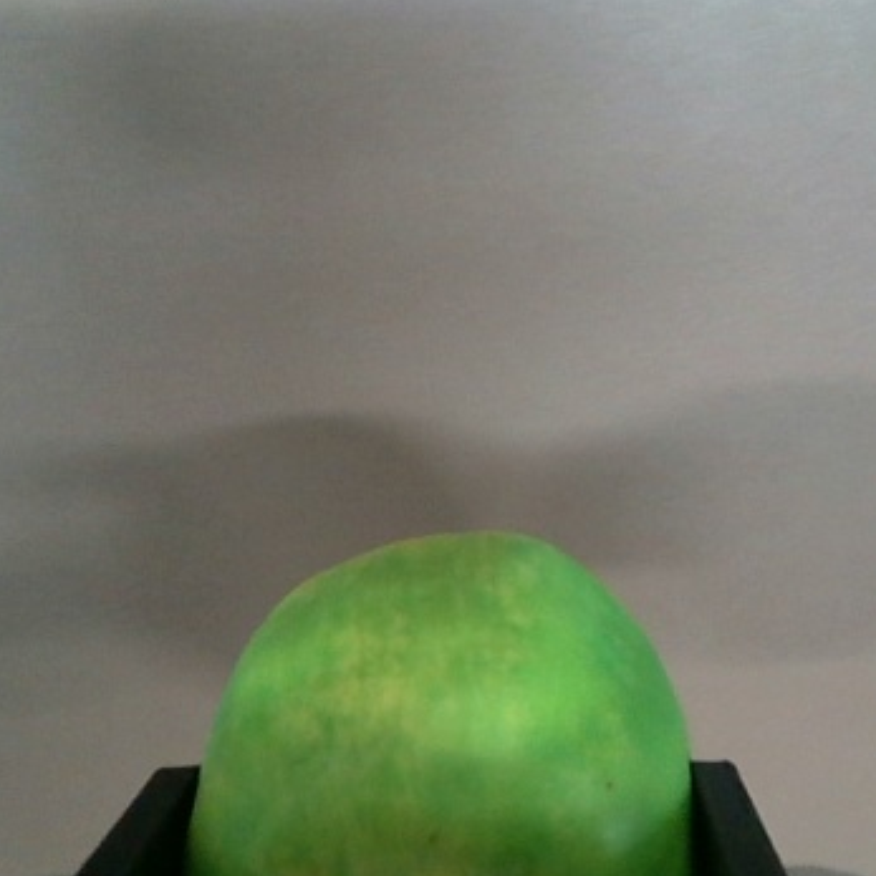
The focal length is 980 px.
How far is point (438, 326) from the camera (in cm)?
21.7
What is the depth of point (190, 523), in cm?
23.7
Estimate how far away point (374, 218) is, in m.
0.207
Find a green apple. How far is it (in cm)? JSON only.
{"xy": [440, 849], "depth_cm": 12.3}
